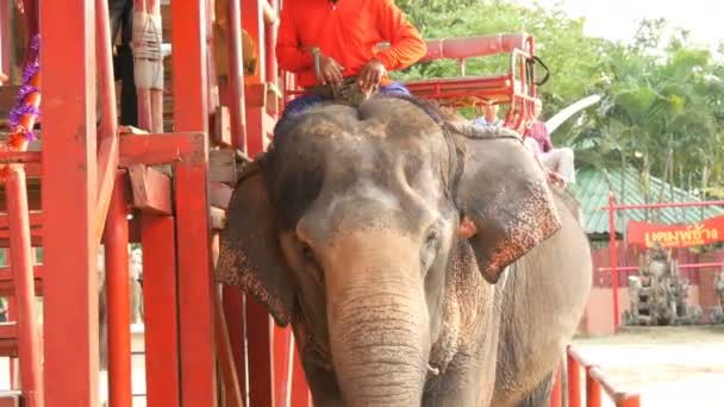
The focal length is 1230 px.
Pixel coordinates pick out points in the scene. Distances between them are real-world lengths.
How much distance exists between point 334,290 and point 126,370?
0.71 metres

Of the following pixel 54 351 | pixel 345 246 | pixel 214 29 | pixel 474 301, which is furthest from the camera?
pixel 214 29

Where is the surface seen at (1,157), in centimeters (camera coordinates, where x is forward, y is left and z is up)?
(359, 105, 13)

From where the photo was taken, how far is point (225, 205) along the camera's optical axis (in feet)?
17.1

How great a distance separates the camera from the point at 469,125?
471 cm

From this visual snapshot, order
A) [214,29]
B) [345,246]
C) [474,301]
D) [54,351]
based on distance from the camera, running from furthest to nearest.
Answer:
[214,29] → [474,301] → [345,246] → [54,351]

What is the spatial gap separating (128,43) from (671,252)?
17.4 meters

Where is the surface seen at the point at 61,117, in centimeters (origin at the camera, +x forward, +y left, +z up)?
(313, 76, 22)

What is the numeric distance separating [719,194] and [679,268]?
1170cm

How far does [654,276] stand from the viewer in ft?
70.0

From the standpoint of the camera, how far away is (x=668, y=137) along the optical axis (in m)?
32.5

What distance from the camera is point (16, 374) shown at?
25.7 feet

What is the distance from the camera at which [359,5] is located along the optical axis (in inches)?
197

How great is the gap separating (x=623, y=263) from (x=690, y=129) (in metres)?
9.59

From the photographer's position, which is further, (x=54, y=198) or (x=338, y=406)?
(x=338, y=406)

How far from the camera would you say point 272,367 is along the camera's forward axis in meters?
5.15

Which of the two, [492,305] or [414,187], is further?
[492,305]

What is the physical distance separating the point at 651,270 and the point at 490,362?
1686 centimetres

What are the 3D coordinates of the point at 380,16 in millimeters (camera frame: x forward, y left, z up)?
(5020, -75, 765)

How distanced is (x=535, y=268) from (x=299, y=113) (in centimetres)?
206

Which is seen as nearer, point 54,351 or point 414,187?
point 54,351

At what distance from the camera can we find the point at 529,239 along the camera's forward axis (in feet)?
14.7

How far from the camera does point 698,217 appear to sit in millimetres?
31750
